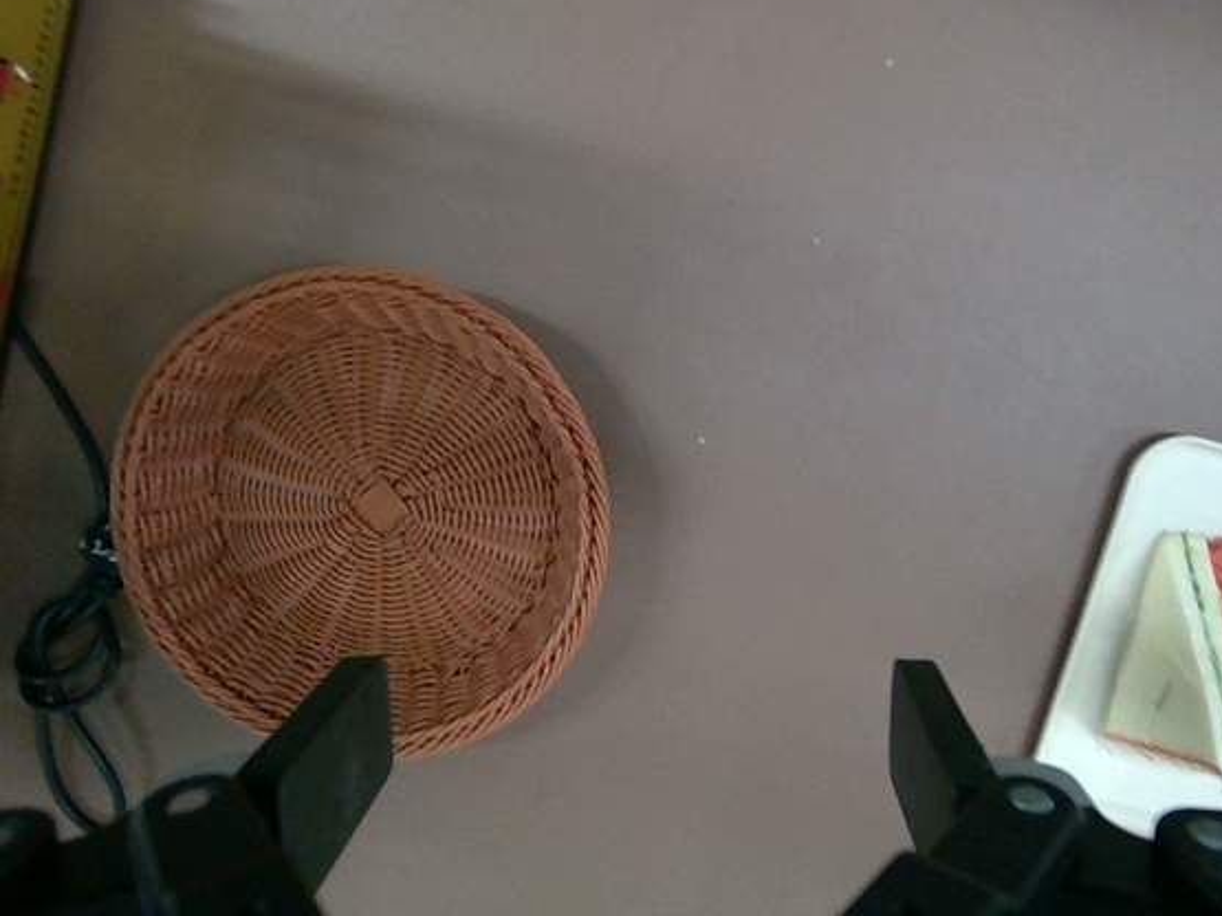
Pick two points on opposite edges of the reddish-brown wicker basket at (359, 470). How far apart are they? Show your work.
Real size ≈ 29.0 cm
Opposite edges: (114, 461), (606, 552)
Apparent size = √((606 − 114)² + (552 − 461)²) = 500 px
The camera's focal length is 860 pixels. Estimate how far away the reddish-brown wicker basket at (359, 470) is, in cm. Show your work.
Distance = focal length × real size ÷ apparent size = 860 × 29.0 ÷ 500 = 49.9 cm
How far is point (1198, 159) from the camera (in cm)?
51.4
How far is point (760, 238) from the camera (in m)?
0.524
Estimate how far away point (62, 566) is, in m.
0.556
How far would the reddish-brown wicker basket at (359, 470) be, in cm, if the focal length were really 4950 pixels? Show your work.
Distance = focal length × real size ÷ apparent size = 4950 × 29.0 ÷ 500 = 287.1 cm
